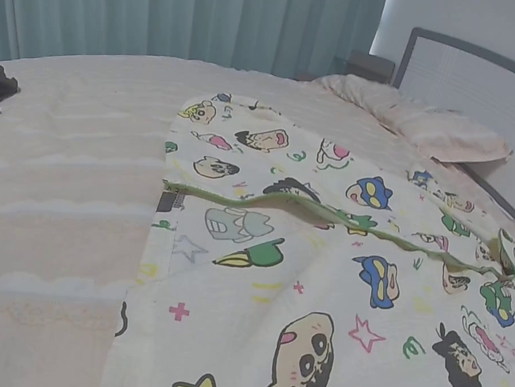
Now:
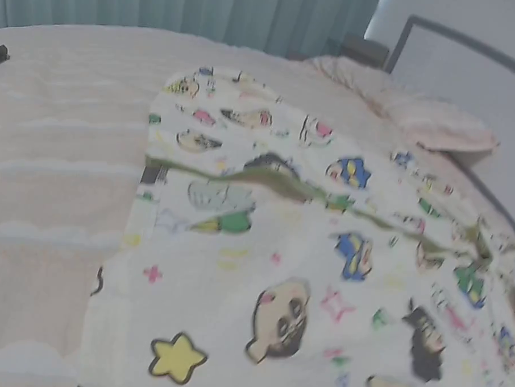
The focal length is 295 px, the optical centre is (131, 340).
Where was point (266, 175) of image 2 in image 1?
[286, 200]
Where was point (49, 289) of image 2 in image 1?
[54, 351]
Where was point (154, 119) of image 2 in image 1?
[171, 147]
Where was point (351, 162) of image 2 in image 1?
[371, 182]
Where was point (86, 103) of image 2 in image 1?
[94, 136]
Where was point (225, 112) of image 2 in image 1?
[241, 136]
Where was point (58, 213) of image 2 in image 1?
[64, 260]
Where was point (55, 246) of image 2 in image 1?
[61, 299]
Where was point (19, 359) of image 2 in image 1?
out of view
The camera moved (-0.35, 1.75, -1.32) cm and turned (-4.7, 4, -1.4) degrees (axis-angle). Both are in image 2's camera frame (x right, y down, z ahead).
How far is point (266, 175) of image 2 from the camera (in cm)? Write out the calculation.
Same point in image 1: (286, 200)
Lens distortion: too large to triangulate
Depth by eye ≈ 19.0 cm
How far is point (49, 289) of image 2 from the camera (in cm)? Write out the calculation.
Same point in image 1: (54, 351)
Lens distortion: small
Corrected for the turn = (54, 351) rotated by (4.7, -4, 1.4) degrees = (32, 325)
Parallax in y = 325 − 289 = 36 px
Pixels from centre = 325 − 340 = -15 px
Depth = (focal length × move down − pixels from centre × move ahead) ÷ parallax = (295 × 1.75 − (-15) × (-1.32)) ÷ 36 = (516.25 − 19.8) ÷ 36 = 496.45 ÷ 36 = 13.8 cm
